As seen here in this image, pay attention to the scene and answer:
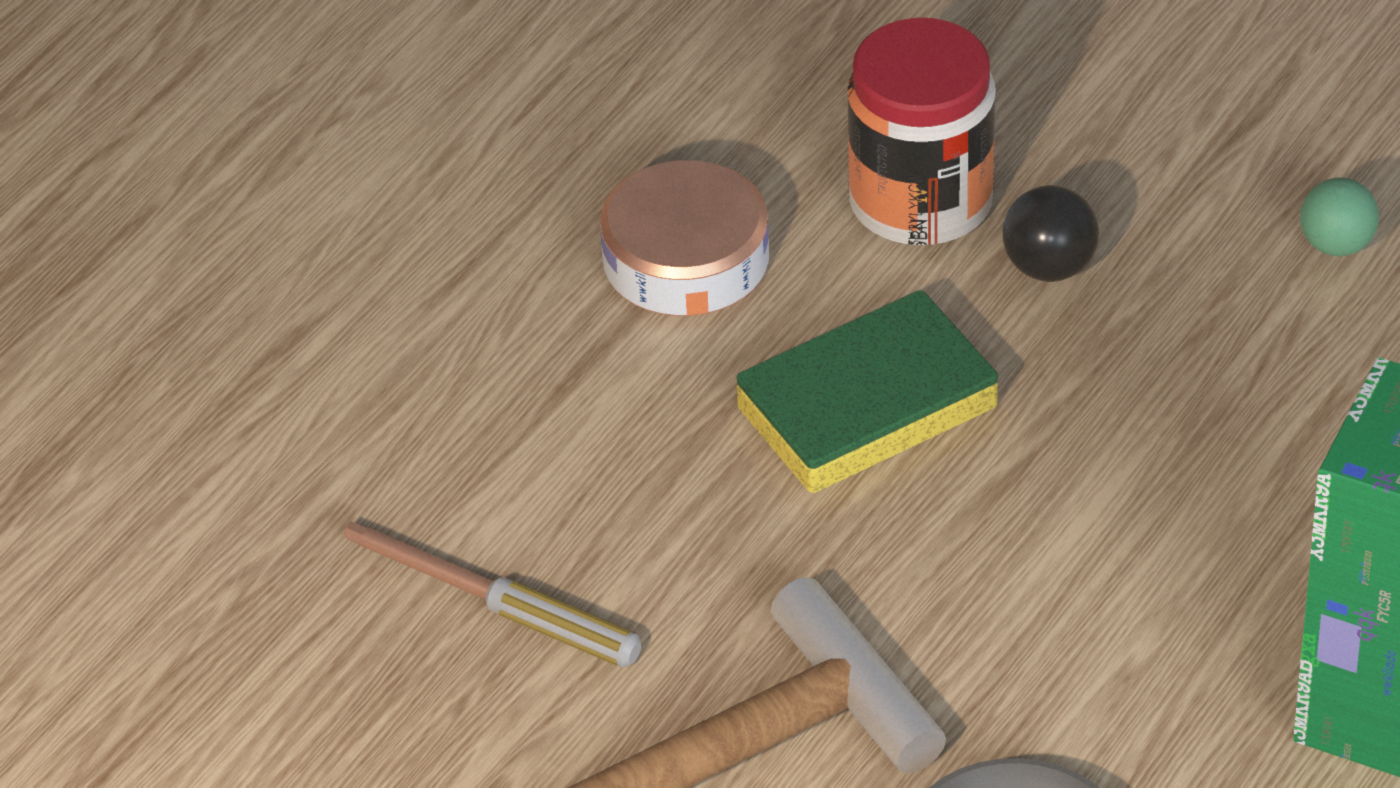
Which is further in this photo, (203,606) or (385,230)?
(385,230)

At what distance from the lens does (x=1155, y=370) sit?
2.36 meters

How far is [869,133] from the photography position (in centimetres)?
237.7

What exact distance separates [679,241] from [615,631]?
9.58 inches

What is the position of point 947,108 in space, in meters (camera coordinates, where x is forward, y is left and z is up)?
(2.356, -0.123, 0.142)

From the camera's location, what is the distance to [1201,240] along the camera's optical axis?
95.38 inches

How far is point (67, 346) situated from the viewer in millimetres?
2398

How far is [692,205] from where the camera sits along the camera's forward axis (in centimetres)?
240.2

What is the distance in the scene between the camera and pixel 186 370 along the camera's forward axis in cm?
238.4

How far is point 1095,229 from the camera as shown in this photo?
2.38 metres

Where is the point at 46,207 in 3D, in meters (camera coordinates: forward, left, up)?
(2.467, 0.340, 0.097)

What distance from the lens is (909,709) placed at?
86.03 inches

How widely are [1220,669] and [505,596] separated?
339 millimetres

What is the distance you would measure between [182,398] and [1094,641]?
1.564 feet

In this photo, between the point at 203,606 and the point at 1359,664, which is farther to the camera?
the point at 203,606

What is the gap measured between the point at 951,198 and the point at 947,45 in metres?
0.08

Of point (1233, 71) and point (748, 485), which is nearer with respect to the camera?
point (748, 485)
